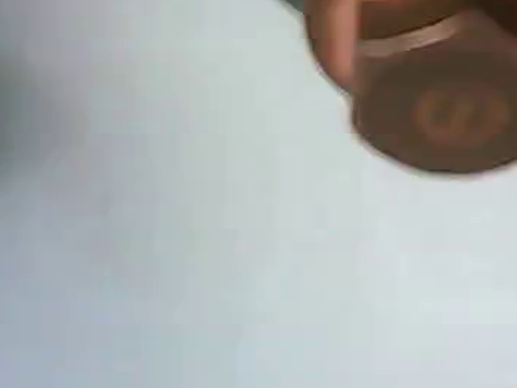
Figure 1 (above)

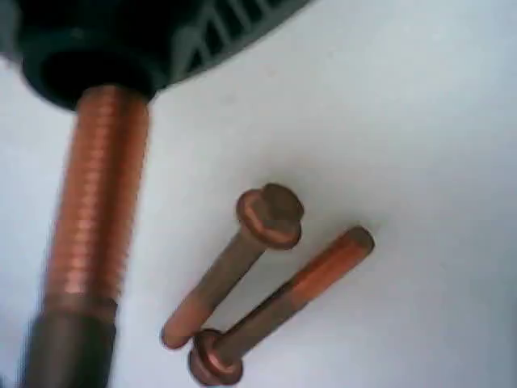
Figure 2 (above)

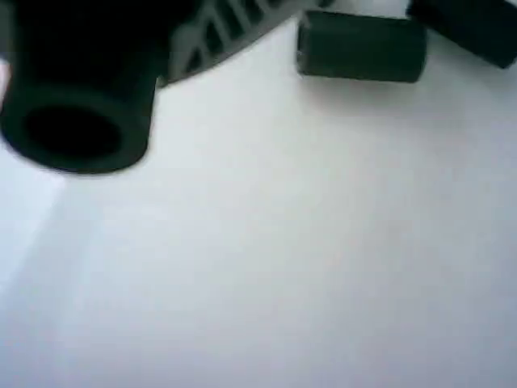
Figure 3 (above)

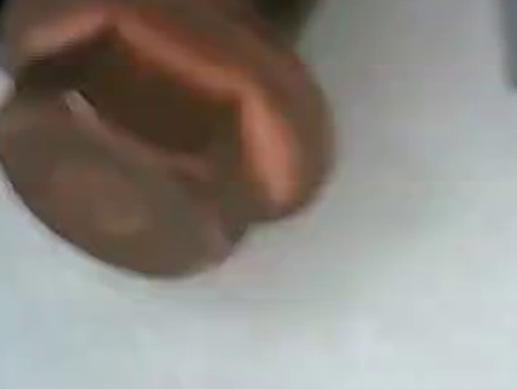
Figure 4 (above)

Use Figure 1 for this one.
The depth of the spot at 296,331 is 25.4 cm.
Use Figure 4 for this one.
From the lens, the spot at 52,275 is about 11.8 cm away.
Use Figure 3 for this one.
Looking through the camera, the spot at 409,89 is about 22.3 cm away.
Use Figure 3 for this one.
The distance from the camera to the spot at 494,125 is 22.9 cm.
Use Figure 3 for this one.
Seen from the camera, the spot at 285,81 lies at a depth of 22.0 cm.
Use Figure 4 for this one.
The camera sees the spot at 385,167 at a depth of 11.5 cm.
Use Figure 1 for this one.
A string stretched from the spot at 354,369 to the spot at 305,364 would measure 1.9 cm.
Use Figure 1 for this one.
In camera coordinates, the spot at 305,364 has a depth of 25.4 cm.
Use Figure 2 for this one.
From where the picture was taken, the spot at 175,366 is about 19.6 cm away.
